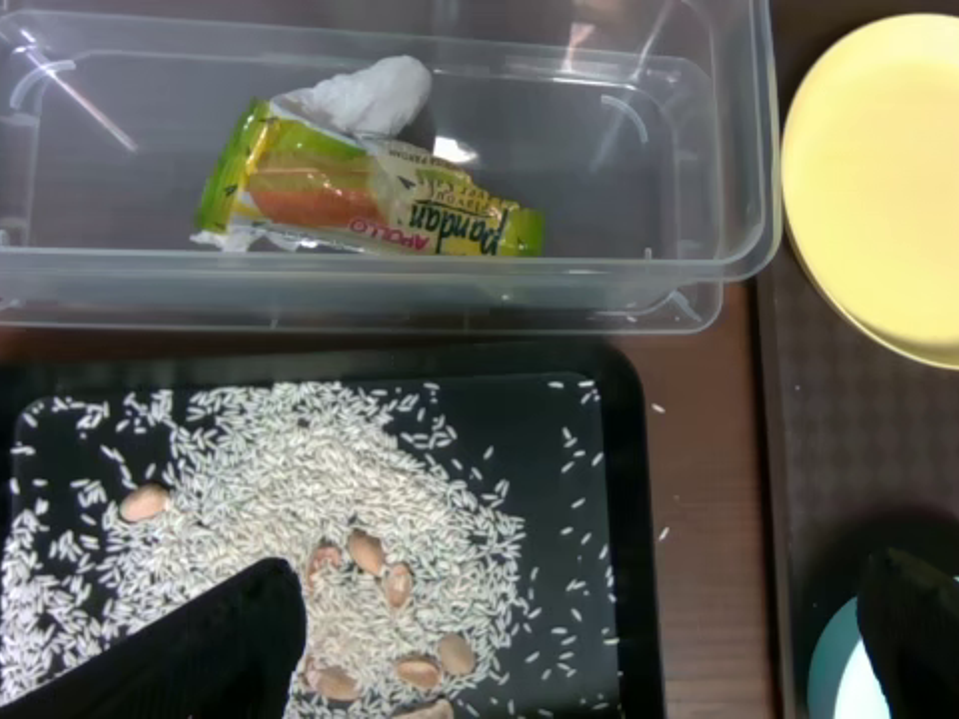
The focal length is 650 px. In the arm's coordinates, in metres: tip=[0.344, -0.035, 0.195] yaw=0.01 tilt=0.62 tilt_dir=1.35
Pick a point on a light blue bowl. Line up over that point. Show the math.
Light blue bowl: pixel (856, 690)
Going straight down, the gripper lands at: (497, 501)
Error right in the image ≈ 0.161 m
Error up in the image ≈ -0.083 m
Image right, in the arm's axes = (cos(yaw), sin(yaw)) = (cos(0.01), sin(0.01)) = (1.000, 0.010)
Image up, in the arm's axes = (-sin(yaw), cos(yaw)) = (-0.010, 1.000)
Move = error right × image right + error up × image up = 0.161 × (1.000, 0.010) + (-0.083) × (-0.010, 1.000) = (0.162, -0.081) m
Target = tip + move = (0.344, -0.035) + (0.162, -0.081) = (0.506, -0.116) m
Distance to move = √(0.162² + (-0.081)²) = 0.181 m
Lined up before moving (within 0.02 m)? 0.181 ≥ 0.02, so no
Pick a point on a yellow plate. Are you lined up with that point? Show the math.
Yellow plate: pixel (950, 198)
Going straight down, the gripper lands at: (497, 501)
Error right in the image ≈ 0.236 m
Error up in the image ≈ 0.158 m
Image right, in the arm's axes = (cos(yaw), sin(yaw)) = (cos(0.01), sin(0.01)) = (1.000, 0.010)
Image up, in the arm's axes = (-sin(yaw), cos(yaw)) = (-0.010, 1.000)
Move = error right × image right + error up × image up = 0.236 × (1.000, 0.010) + 0.158 × (-0.010, 1.000) = (0.234, 0.160) m
Target = tip + move = (0.344, -0.035) + (0.234, 0.160) = (0.578, 0.125) m
Distance to move = √(0.234² + 0.160²) = 0.283 m
Lined up (within 0.02 m)? 0.283 ≥ 0.02, so no
